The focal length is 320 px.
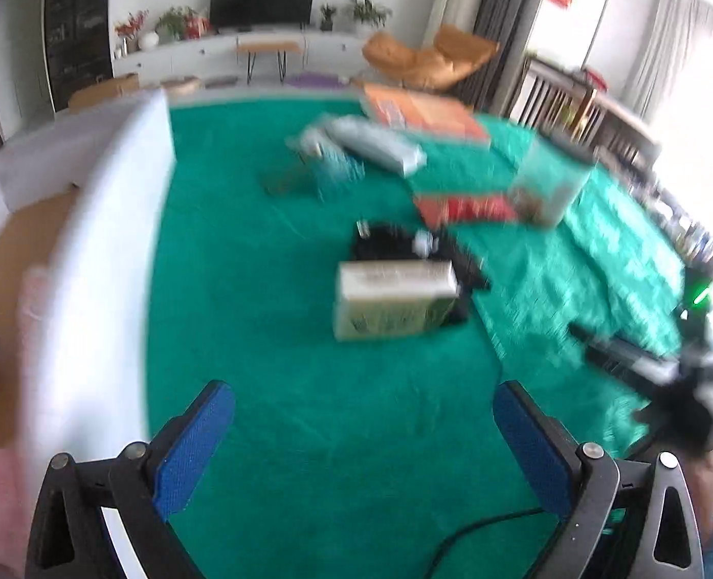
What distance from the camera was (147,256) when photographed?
22.7 cm

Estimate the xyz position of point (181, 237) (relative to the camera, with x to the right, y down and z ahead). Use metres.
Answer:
(-0.166, -0.050, 0.264)

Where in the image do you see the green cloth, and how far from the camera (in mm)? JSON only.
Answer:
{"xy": [305, 454], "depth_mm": 173}

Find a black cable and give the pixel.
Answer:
[445,545]

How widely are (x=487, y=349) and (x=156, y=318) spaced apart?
0.870ft

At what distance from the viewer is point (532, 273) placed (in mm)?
304

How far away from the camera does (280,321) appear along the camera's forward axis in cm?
22.7

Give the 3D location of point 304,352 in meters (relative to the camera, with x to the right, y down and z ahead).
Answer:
(-0.036, 0.044, 0.216)

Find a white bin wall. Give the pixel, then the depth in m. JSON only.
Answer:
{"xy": [103, 258], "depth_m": 0.140}

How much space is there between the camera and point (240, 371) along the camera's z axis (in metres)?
0.199

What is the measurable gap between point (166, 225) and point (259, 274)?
12.3 cm

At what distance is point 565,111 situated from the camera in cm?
163.3

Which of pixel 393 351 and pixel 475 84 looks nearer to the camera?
pixel 393 351

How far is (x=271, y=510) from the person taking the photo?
0.483ft

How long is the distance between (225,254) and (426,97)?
0.510 m

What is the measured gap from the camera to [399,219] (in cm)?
32.0

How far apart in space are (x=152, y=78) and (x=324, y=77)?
1539 mm

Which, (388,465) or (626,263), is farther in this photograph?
(626,263)

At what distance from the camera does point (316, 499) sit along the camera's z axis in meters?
0.156
